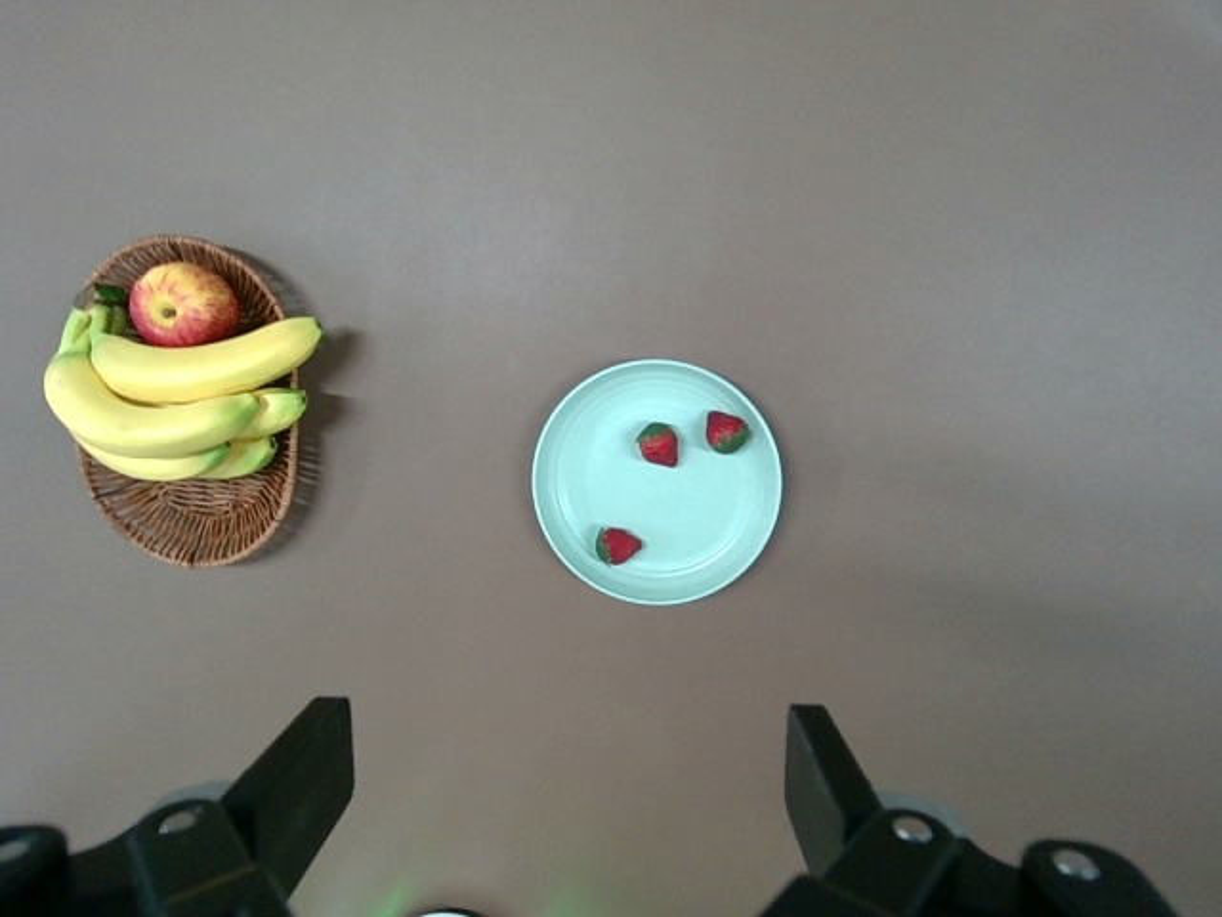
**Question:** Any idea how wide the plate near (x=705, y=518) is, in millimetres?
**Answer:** 202 millimetres

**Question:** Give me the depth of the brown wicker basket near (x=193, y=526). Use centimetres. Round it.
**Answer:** 66 centimetres

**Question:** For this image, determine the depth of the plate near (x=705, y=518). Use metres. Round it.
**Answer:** 0.61 metres

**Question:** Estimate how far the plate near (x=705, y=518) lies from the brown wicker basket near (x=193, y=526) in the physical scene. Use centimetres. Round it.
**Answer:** 46 centimetres

